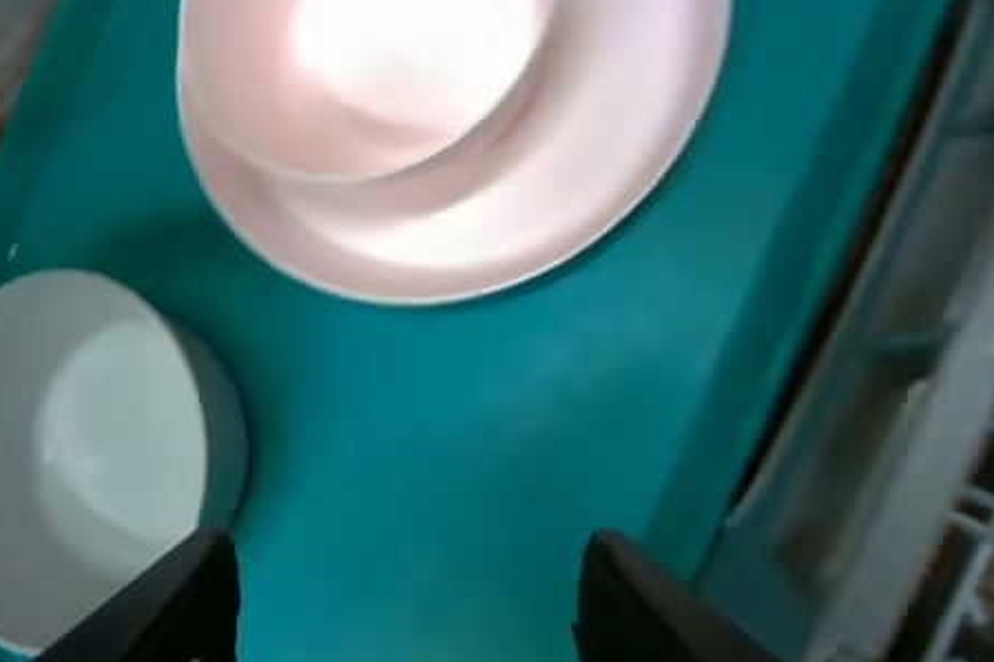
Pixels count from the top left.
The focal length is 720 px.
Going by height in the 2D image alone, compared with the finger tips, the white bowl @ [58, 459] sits higher.
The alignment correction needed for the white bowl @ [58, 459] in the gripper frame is 13.7 centimeters to the left and 10.1 centimeters down.
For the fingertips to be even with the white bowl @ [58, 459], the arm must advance 15.6 centimeters.
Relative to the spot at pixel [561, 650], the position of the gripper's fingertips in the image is higher.
